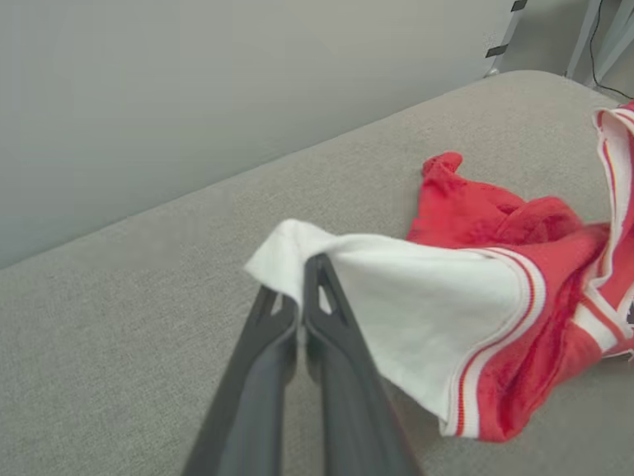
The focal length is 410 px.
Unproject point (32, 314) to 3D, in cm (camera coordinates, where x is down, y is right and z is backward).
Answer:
(6.5, -23.9, -31.7)

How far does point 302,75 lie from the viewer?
2.095ft

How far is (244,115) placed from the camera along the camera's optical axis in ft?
2.056

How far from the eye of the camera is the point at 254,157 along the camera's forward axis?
2.288 ft

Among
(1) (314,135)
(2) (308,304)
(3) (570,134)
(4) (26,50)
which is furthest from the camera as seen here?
(1) (314,135)

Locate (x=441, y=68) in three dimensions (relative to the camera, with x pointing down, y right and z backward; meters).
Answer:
(-0.339, 0.247, -0.815)

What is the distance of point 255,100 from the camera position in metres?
0.622

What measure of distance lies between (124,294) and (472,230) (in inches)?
12.64

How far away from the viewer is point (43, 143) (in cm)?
48.4

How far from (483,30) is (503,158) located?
454 millimetres

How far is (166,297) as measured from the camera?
0.334 metres

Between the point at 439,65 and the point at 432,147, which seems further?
the point at 439,65

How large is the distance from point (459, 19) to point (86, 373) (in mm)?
811

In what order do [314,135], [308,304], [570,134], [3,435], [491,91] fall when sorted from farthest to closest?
[314,135], [491,91], [570,134], [3,435], [308,304]

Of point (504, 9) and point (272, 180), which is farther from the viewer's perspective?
point (504, 9)

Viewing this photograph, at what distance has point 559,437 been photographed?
0.293m

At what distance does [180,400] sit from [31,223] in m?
0.440

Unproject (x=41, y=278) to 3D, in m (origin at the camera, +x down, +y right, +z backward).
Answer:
(0.037, -0.252, -0.346)

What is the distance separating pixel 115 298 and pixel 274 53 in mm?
424

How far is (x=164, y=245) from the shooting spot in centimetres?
37.6

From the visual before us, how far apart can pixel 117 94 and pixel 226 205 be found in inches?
9.19

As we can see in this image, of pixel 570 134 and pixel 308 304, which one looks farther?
pixel 570 134

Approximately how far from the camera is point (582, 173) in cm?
49.0
